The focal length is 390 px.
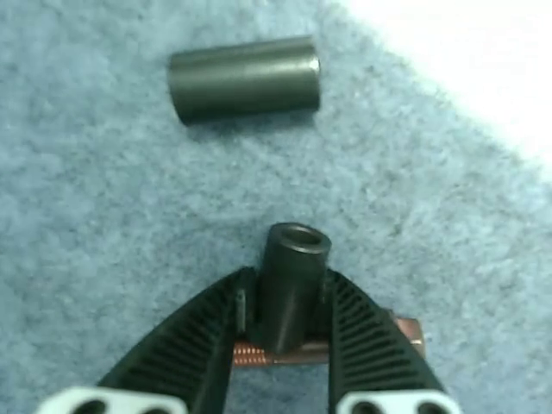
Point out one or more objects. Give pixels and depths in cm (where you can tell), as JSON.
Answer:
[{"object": "dark sleeve", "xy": [294, 260], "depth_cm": 10.0}, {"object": "copper bolt", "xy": [409, 329]}]

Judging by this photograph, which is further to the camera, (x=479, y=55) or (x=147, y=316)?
(x=147, y=316)

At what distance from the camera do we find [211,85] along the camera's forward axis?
0.292 ft

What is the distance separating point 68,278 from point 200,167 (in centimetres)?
5.8

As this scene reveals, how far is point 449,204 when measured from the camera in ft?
0.369

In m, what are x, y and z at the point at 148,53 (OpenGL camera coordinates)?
(-0.036, 0.040, -0.101)

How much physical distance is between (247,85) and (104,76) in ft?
0.140

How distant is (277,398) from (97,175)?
0.315ft

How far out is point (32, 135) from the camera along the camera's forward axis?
0.359 ft

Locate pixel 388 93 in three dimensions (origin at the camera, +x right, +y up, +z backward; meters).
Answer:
(0.027, 0.030, -0.103)

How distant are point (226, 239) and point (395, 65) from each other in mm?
68

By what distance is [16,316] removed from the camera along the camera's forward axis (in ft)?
0.427

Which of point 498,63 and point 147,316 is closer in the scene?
point 498,63

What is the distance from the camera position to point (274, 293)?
10.6cm

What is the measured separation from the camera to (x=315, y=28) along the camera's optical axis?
0.098 m

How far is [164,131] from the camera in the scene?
108 mm

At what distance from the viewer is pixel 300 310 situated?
0.107 m
